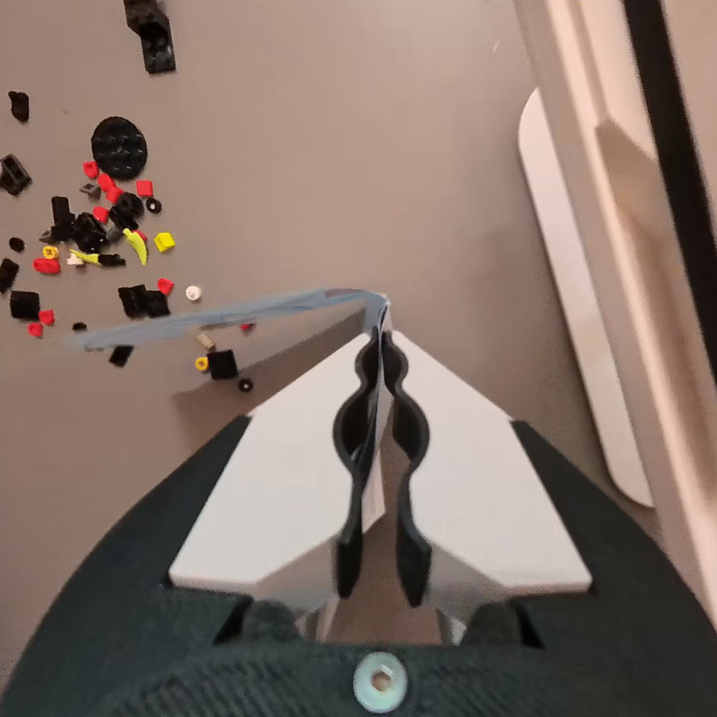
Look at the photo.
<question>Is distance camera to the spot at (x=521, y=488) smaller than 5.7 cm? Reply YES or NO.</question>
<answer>NO</answer>
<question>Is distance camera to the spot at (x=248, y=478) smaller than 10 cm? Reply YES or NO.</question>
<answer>YES</answer>
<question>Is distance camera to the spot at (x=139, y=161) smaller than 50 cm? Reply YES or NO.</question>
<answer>YES</answer>
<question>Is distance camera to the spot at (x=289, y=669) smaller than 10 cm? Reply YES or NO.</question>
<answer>YES</answer>
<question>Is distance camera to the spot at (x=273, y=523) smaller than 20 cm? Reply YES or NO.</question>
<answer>YES</answer>
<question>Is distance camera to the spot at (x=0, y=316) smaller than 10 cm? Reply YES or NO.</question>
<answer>NO</answer>
